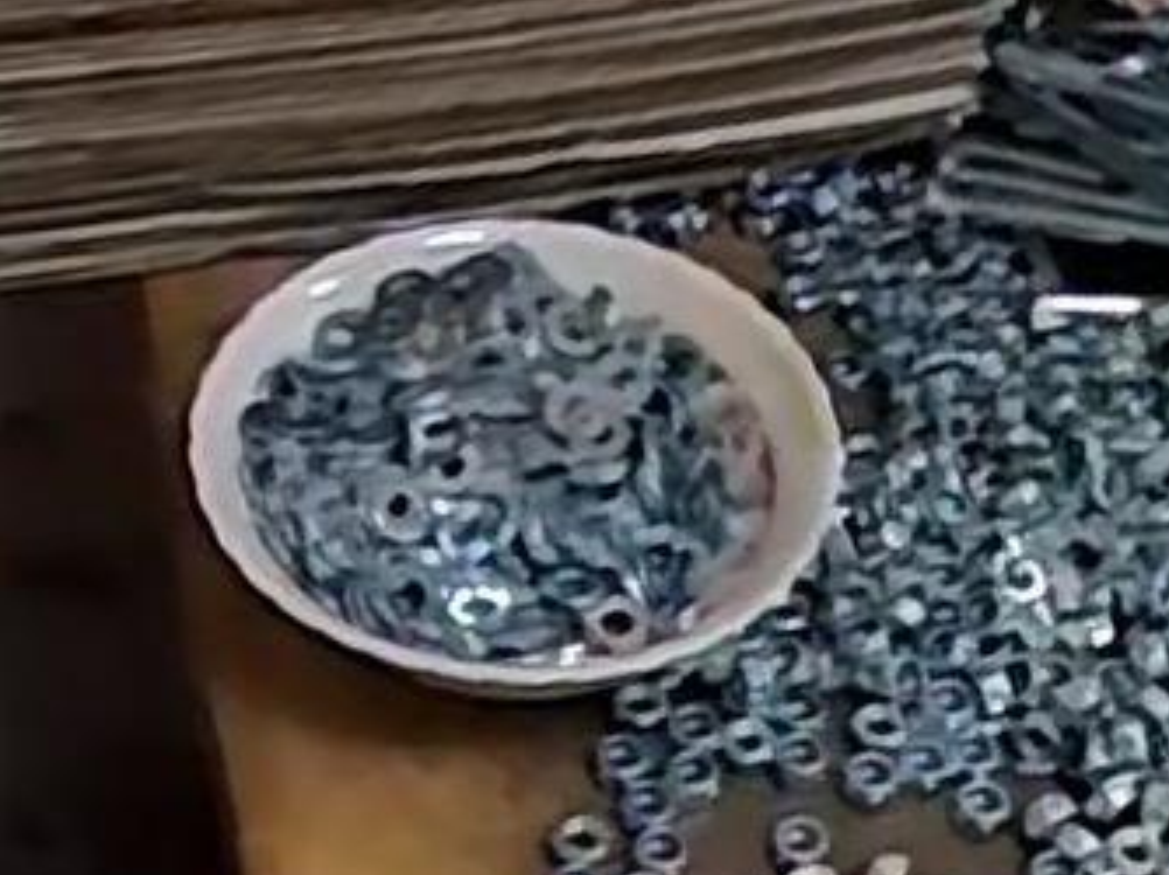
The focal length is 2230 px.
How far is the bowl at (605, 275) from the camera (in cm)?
53.7
